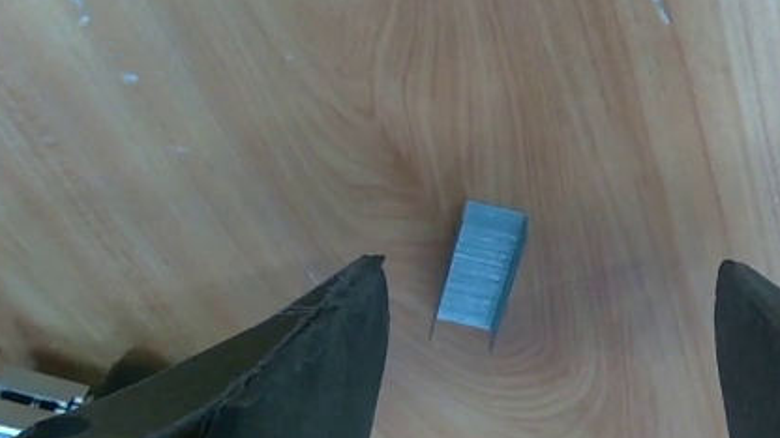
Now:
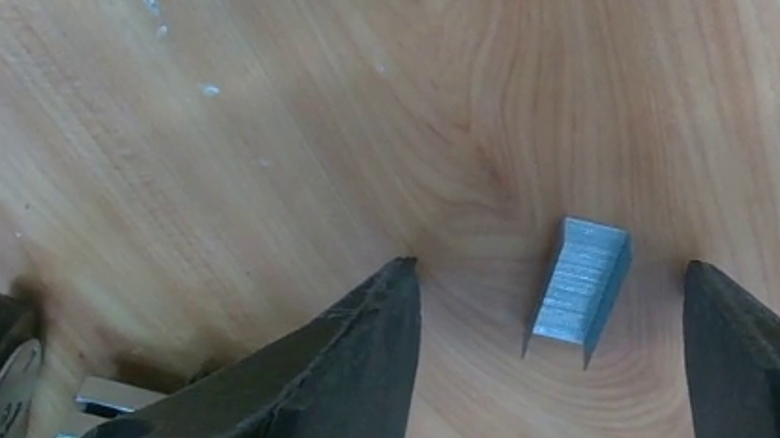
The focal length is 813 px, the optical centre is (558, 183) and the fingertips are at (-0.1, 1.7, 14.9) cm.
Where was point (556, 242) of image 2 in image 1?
[456, 225]
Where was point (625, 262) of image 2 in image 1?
[522, 245]
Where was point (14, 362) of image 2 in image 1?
out of view
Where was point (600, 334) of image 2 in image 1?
[502, 318]
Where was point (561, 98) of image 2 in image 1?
[457, 84]
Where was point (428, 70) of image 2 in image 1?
[333, 57]
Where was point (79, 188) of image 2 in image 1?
[1, 176]
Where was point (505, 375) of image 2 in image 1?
[415, 363]
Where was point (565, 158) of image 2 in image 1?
[463, 142]
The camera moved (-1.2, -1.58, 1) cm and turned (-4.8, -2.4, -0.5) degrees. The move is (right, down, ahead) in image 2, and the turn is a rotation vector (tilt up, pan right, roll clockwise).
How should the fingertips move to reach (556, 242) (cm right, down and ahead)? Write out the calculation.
In image 1: (456, 225)
Lens distortion: small
Corrected for the turn = (456, 225) rotated by (4.8, 2.4, 0.5) degrees = (490, 156)
Shift in y = 156 - 242 = -86 px
Pixels from centre = 156 - 183 = -27 px
Depth = (focal length * move down - pixels from centre * move ahead) / shift = (813 * (-1.58) - (-27) * 1) / (-86) = (-1284.54 - (-27)) / (-86) = -1257.54 / (-86) = 14.6 cm
Right of the camera = (x - centre x) * depth / focal length = (556 - 558) * 14.6 / 813 = 0.0 cm
Down from the camera = (y - centre y) * depth / focal length = (242 - 183) * 14.6 / 813 = 1.1 cm
Offset = (right, down, depth) - fingertips = (0.0, 1.1, 14.6) - (-0.1, 1.7, 14.9) = (0.1, -0.6, -0.3) cm
Between the fingers? yes
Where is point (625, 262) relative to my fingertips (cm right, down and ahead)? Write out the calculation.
In image 1: (522, 245)
Lens distortion: small
Corrected for the turn = (522, 245) rotated by (4.8, 2.4, 0.5) degrees = (556, 177)
Shift in y = 177 - 262 = -85 px
Pixels from centre = 177 - 183 = -6 px
Depth = (focal length * move down - pixels from centre * move ahead) / shift = (813 * (-1.58) - (-6) * 1) / (-85) = (-1284.54 - (-6)) / (-85) = -1278.54 / (-85) = 15.0 cm
Right of the camera = (x - centre x) * depth / focal length = (625 - 558) * 15.0 / 813 = 1.2 cm
Down from the camera = (y - centre y) * depth / focal length = (262 - 183) * 15.0 / 813 = 1.5 cm
Offset = (right, down, depth) - fingertips = (1.2, 1.5, 15.0) - (-0.1, 1.7, 14.9) = (1.3, -0.2, 0.1) cm
Between the fingers? yes
